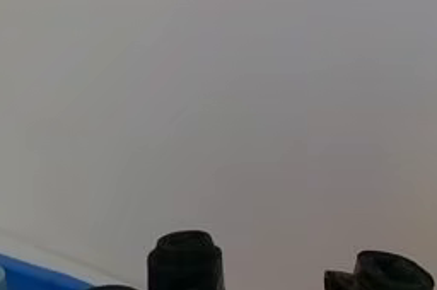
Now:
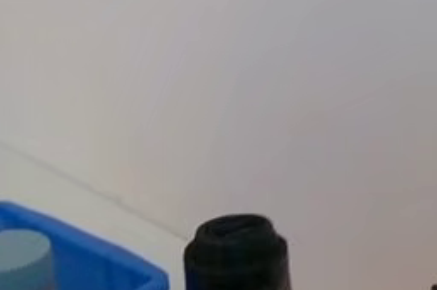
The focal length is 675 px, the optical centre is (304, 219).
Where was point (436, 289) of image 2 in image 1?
[328, 273]
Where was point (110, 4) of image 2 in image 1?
[35, 70]
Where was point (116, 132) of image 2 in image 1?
[36, 180]
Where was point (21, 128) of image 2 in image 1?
out of view
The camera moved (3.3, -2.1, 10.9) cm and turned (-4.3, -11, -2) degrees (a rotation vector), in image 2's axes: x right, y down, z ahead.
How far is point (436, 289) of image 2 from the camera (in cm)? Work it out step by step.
Same point in image 1: (328, 273)
Lens distortion: small
With the camera's turn undone = (328, 273) rotated by (4.3, 11, 2) degrees = (459, 226)
Parallax in y = 226 - 289 = -63 px
Pixels from centre = 226 - 219 = 7 px
Depth = (focal length · move down - pixels from centre · move ahead) / parallax = (675 · (-2.1) - 7 · 10.9) / (-63) = (-1417.5 - 76.3) / (-63) = -1493.8 / (-63) = 23.7 cm
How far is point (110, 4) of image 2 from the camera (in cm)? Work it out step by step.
Same point in image 1: (35, 70)
Lens distortion: small
With the camera's turn undone = (35, 70) rotated by (4.3, 11, 2) degrees = (178, 19)
Parallax in x = 178 - 110 = 68 px
Pixels from centre = 178 - 304 = -126 px
Depth = (focal length · move right - pixels from centre · move ahead) / parallax = (675 · 3.3 - (-126) · 10.9) / 68 = (2227.5 - (-1373.4)) / 68 = 3600.9 / 68 = 53.0 cm
